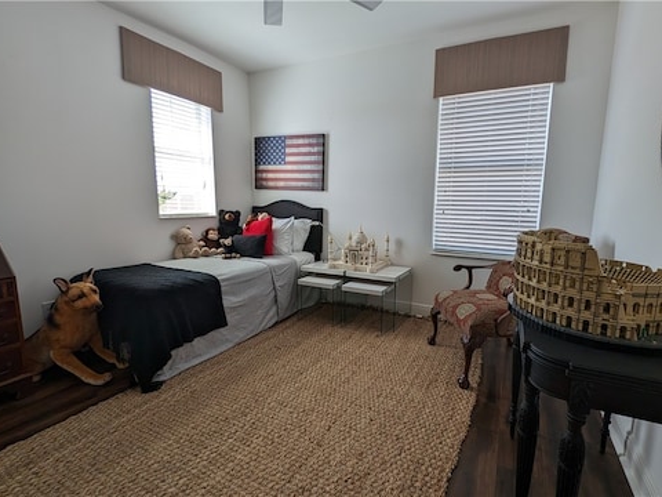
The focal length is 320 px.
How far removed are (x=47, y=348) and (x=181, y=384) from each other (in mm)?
919

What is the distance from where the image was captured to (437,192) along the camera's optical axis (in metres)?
3.23

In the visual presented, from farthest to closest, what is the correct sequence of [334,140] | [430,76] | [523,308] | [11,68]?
1. [334,140]
2. [430,76]
3. [11,68]
4. [523,308]

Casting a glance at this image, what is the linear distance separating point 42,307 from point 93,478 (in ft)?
5.63

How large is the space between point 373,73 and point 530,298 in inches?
122

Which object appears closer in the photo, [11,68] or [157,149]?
[11,68]

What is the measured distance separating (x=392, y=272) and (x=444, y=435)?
169cm

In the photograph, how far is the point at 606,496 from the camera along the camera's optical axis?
1277 mm

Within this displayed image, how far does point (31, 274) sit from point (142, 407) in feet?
4.77

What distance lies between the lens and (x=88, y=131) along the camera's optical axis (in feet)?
9.28

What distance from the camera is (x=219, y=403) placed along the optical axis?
202cm

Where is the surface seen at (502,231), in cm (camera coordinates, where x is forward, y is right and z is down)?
(294, 165, -16)

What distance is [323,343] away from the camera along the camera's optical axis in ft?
9.26

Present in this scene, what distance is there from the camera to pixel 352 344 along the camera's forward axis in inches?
109

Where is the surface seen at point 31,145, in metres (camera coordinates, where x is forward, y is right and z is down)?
(2.53, -2.15, -0.74)

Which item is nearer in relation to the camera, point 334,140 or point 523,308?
point 523,308

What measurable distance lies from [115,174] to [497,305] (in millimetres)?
3324

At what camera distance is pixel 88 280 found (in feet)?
8.00

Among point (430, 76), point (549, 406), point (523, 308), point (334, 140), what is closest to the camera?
point (523, 308)

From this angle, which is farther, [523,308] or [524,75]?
[524,75]

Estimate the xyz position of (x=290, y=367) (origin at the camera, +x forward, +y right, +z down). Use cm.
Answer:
(241, -28, 88)

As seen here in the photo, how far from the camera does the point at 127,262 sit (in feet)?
10.4

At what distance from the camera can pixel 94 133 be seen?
2.86 metres
